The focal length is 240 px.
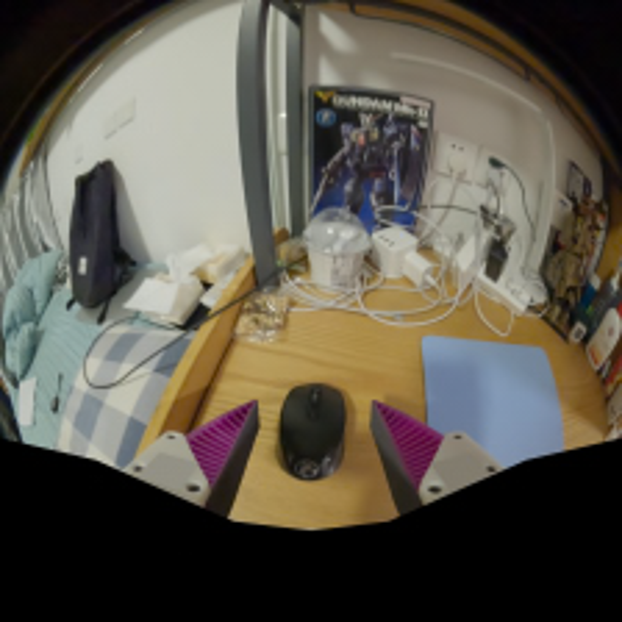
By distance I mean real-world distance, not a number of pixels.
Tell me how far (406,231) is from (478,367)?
0.26m

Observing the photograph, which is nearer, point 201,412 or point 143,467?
point 143,467

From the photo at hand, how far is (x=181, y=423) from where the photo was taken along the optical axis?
0.20 m

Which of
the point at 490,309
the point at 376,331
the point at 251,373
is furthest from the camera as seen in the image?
the point at 490,309

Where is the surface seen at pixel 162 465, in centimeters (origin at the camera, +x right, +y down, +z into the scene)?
(-6.2, 6.4, 7.0)

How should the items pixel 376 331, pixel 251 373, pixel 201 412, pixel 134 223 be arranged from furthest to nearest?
pixel 134 223 → pixel 376 331 → pixel 251 373 → pixel 201 412

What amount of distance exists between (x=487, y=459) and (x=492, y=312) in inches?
14.28

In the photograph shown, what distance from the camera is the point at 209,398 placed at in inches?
9.70

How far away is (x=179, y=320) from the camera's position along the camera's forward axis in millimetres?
435

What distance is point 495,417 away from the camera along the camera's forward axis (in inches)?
8.05

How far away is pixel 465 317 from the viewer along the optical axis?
0.32 meters

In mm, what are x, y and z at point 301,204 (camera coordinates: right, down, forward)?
(-20, -206, 440)

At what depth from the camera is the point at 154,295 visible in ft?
1.38

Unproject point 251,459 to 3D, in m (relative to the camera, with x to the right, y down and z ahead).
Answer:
(-0.059, 0.145, 0.199)

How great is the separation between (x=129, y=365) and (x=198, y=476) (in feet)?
1.10

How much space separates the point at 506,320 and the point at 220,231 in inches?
26.68

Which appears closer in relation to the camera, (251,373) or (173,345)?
(251,373)

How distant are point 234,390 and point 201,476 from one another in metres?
0.19

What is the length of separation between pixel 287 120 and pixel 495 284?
1.528 ft

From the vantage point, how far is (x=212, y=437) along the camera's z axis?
0.342 ft

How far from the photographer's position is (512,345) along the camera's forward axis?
0.907 feet

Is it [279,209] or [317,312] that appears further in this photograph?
[279,209]

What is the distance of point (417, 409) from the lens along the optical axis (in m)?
0.23
